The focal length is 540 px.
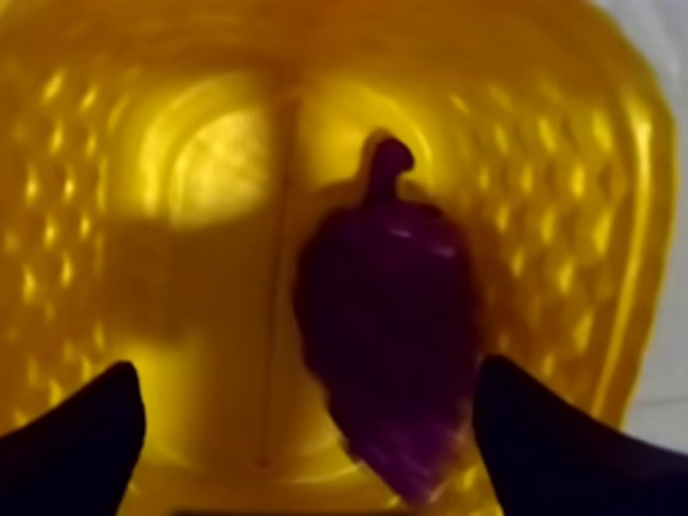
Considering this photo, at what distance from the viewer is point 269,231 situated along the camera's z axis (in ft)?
0.582

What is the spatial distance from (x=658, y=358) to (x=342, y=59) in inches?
8.71

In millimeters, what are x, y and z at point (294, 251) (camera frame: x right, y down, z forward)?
(-17, -2, 179)

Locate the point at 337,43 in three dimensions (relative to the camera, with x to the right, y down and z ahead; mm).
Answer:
(-2, -69, 161)

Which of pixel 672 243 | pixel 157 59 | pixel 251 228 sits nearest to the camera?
pixel 157 59

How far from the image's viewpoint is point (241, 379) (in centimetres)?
18.8

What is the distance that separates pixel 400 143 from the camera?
0.573 feet

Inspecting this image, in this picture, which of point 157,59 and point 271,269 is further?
point 271,269

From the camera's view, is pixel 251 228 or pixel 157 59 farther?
pixel 251 228

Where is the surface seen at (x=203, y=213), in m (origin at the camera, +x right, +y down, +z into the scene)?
(-0.047, -0.015, 0.174)

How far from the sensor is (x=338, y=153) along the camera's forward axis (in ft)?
0.576

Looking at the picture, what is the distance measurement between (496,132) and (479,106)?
1.0 centimetres

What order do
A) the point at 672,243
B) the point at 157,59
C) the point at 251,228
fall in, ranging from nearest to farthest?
1. the point at 157,59
2. the point at 251,228
3. the point at 672,243

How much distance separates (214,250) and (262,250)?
16 millimetres

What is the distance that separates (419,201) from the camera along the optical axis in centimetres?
17.5

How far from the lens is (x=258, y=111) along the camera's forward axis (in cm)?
16.9

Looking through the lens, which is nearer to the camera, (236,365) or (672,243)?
(236,365)

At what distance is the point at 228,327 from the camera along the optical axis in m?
0.184

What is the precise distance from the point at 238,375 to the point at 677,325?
0.225 metres

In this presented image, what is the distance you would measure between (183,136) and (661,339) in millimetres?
248

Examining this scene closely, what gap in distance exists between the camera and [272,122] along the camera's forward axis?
171 mm

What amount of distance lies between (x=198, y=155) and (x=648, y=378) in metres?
0.245

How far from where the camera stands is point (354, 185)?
7.00 inches
